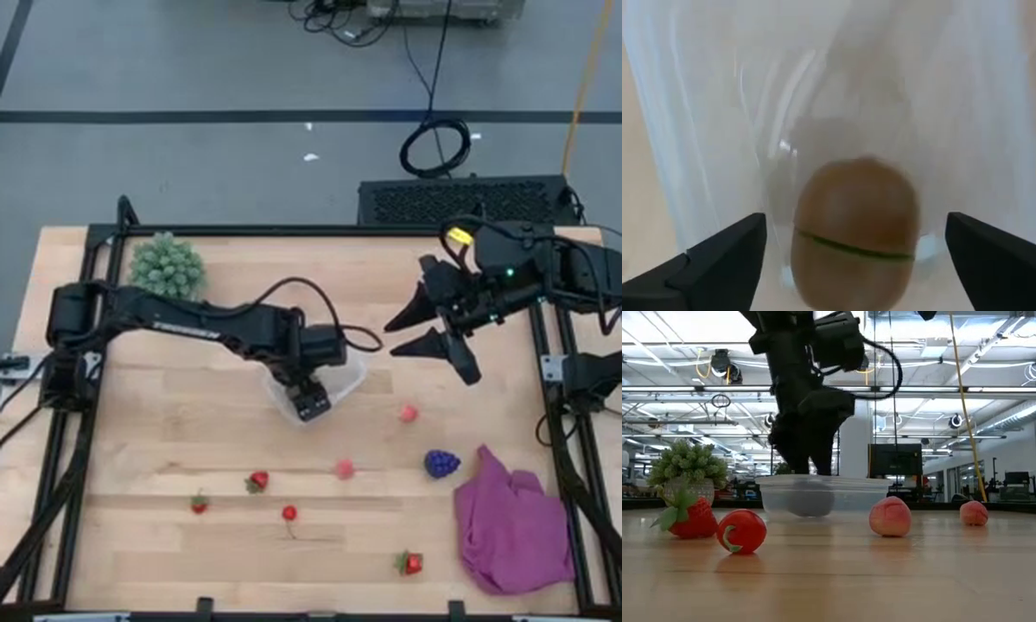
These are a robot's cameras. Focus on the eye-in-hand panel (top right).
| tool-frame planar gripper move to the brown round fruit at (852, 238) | Left by 0.3 centimeters, down by 0.3 centimeters. |
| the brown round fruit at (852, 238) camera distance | 11.0 centimeters. |
